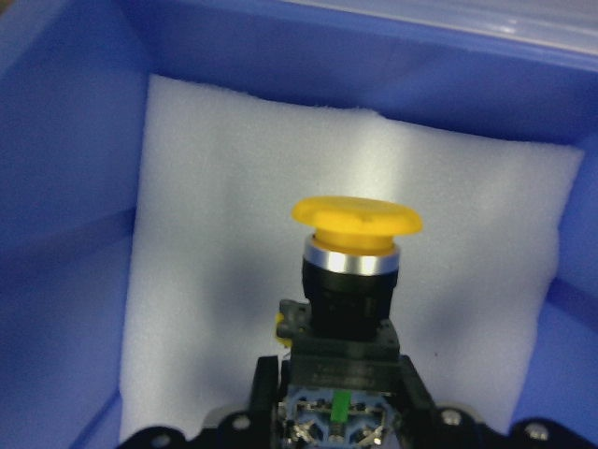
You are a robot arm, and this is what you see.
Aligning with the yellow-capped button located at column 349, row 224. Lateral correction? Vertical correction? Right 2 millimetres, up 62 millimetres.
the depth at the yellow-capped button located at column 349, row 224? ~124 millimetres.
